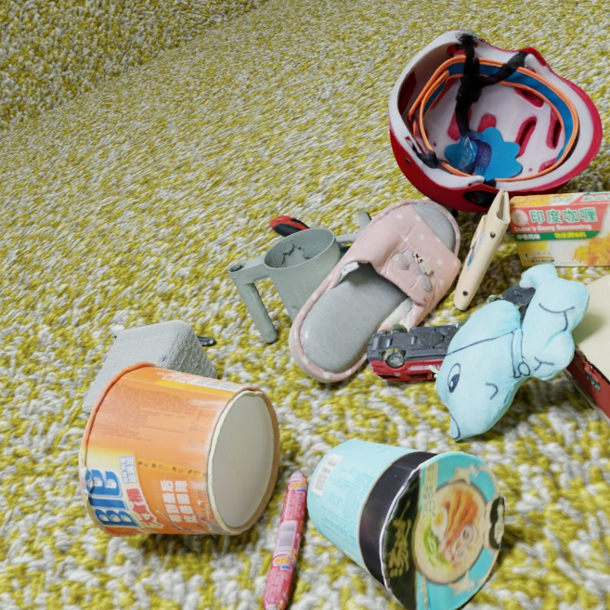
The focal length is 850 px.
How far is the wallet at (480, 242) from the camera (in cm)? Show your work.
Edges: (508, 194), (455, 306)
Physical size across the line of sight ≈ 13.2 cm
Size in pixels = sqrt((508 - 455)^2 + (306 - 194)^2) = 124 px
Depth = focal length * physical size / size in pixels = 850 * 13.2 / 124 = 90.5 cm
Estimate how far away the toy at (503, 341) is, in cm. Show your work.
Edges: (442, 401), (586, 286)
Physical size across the line of sight ≈ 15.7 cm
Size in pixels = sqrt((586 - 442)^2 + (401 - 286)^2) = 184 px
Depth = focal length * physical size / size in pixels = 850 * 15.7 / 184 = 72.5 cm
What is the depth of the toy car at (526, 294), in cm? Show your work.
Edges: (487, 301), (555, 269)
Physical size across the line of sight ≈ 7.5 cm
Size in pixels = sqrt((555 - 487)^2 + (301 - 269)^2) = 75 px
Depth = focal length * physical size / size in pixels = 850 * 7.5 / 75 = 85.0 cm
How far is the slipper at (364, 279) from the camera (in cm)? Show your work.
Edges: (447, 210), (305, 372)
Physical size across the line of sight ≈ 22.9 cm
Size in pixels = sqrt((447 - 305)^2 + (372 - 210)^2) = 215 px
Depth = focal length * physical size / size in pixels = 850 * 22.9 / 215 = 90.5 cm
